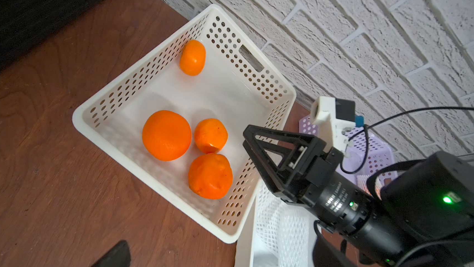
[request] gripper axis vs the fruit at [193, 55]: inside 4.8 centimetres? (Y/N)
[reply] N
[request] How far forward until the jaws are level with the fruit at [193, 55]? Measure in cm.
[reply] 32.6
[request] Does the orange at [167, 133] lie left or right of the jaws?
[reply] left
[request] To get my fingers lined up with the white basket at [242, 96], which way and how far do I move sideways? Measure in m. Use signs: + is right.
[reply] 0.048
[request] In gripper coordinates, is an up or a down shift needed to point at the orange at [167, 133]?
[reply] down
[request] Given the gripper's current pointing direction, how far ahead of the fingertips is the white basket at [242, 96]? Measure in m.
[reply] 0.387
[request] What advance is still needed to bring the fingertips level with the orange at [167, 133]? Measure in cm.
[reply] 19.4
